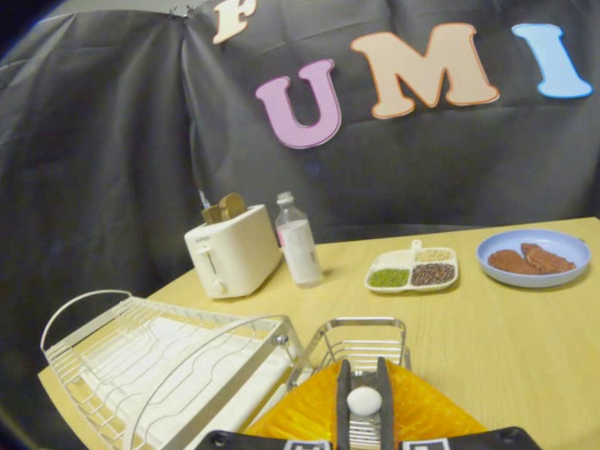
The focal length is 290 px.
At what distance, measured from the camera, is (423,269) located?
0.458 m

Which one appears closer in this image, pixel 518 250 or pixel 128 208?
pixel 518 250

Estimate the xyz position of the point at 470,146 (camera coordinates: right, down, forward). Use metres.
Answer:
(0.444, -0.259, 0.665)

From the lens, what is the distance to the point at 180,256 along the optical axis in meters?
1.087

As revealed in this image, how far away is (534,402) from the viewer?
0.479 feet

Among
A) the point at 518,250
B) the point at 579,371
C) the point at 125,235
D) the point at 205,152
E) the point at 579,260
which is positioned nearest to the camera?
the point at 579,371

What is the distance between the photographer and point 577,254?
0.312 meters

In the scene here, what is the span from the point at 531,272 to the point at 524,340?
155 millimetres

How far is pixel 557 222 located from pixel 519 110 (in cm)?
37.0

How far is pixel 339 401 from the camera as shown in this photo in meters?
0.091

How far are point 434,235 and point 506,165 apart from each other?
323 millimetres

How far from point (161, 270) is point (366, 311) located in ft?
2.861

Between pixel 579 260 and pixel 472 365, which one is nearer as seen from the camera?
pixel 472 365

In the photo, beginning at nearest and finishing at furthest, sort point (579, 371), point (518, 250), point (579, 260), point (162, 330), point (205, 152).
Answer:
point (579, 371), point (579, 260), point (518, 250), point (162, 330), point (205, 152)

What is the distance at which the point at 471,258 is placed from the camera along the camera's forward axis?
0.457 meters

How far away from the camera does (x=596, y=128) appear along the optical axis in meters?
0.423

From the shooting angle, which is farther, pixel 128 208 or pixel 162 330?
pixel 128 208

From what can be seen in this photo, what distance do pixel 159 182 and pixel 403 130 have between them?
0.904m

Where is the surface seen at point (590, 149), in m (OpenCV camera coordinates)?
(0.739, -0.269, 0.451)

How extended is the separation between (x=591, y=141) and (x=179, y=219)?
142.5cm

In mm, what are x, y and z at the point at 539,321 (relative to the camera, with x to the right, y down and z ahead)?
(283, 132, 243)

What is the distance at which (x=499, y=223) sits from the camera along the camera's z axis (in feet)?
2.201

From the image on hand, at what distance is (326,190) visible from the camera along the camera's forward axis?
0.931 m
